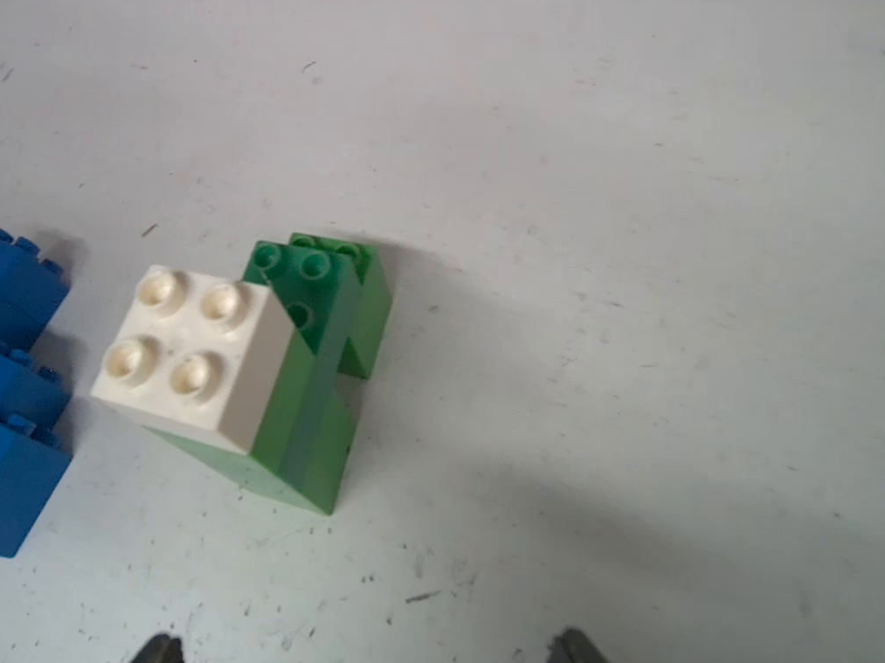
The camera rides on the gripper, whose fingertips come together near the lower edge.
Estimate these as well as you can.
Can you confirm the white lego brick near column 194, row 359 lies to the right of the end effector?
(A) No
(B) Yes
A
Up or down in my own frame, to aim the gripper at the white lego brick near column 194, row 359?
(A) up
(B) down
A
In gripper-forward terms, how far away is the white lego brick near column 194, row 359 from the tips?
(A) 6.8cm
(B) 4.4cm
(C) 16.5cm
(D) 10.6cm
B
